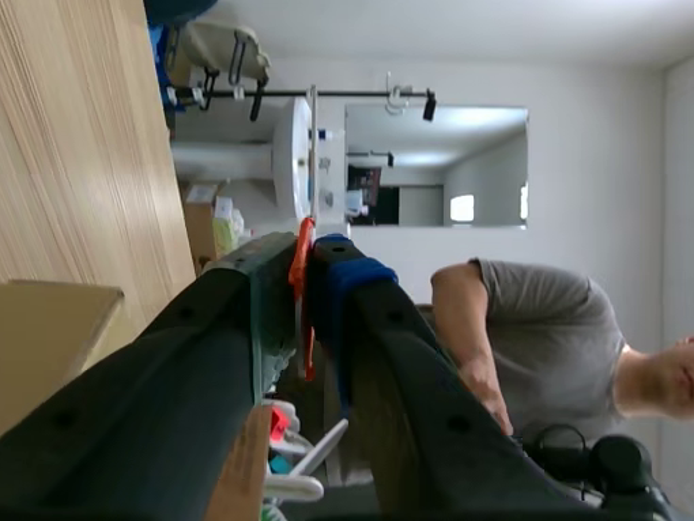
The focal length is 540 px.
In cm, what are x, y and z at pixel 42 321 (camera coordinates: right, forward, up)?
(-9.5, 16.7, -1.9)

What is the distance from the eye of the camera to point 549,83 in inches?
96.47

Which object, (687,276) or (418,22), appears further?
(687,276)

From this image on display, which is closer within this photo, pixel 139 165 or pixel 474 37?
pixel 139 165

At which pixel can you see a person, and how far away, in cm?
(532, 321), 99.3 cm

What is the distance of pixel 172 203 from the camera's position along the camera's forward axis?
54.9 centimetres

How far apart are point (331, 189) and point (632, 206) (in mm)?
1440

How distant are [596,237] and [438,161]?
0.845m

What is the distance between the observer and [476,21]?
200.6 centimetres

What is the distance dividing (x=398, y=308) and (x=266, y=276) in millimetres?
27

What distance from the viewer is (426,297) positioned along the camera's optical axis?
101.43 inches

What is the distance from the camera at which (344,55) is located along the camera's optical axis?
2.392 m

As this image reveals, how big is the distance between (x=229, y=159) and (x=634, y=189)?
6.209 feet

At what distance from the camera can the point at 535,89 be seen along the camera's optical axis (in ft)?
8.055

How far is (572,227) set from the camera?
252.0 centimetres

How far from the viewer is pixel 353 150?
2.641 m

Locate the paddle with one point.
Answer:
[302, 259]

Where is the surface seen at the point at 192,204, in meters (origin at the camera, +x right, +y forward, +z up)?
(-0.590, 2.037, 0.215)

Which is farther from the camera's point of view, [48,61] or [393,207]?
[393,207]
